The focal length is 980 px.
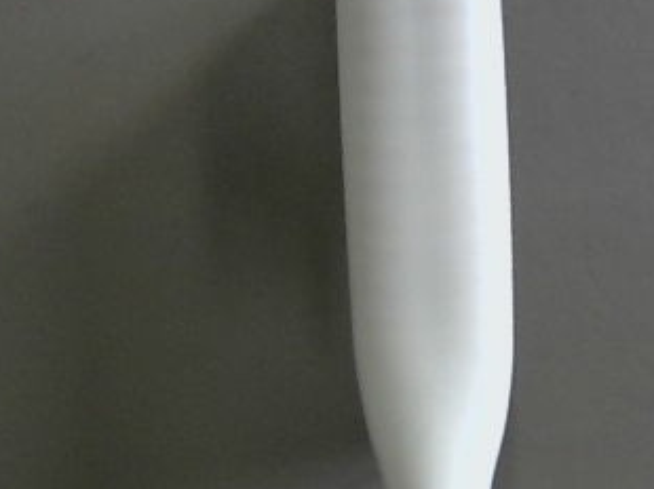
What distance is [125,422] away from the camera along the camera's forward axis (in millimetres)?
310

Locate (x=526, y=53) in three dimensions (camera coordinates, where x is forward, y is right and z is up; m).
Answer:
(0.280, 0.058, 0.056)

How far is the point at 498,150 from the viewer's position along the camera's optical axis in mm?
237

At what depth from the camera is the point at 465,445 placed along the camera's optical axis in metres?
0.229

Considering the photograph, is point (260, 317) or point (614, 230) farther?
point (260, 317)

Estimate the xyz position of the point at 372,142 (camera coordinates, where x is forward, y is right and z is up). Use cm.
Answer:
(23.4, 1.1, 2.5)

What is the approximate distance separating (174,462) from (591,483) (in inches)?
4.94

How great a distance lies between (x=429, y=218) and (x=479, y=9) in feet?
0.173

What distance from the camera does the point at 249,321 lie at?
11.83 inches

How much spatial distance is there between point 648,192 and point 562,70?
0.044 metres

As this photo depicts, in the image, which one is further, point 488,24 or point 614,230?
point 614,230

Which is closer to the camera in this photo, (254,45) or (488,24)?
(488,24)

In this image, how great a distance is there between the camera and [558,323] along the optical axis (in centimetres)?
28.2

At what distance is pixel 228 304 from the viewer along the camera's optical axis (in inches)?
11.87

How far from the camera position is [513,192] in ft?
0.928

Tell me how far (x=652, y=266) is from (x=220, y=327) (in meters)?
0.130

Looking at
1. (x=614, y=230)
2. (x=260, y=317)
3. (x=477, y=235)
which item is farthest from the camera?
(x=260, y=317)

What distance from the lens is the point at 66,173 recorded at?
310mm

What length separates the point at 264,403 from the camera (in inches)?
11.84

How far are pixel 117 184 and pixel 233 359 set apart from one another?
0.064 m

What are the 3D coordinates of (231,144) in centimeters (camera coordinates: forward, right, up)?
(29.9, -2.9, 3.0)

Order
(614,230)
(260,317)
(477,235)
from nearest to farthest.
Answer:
(477,235)
(614,230)
(260,317)

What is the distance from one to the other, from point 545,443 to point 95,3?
0.189 m
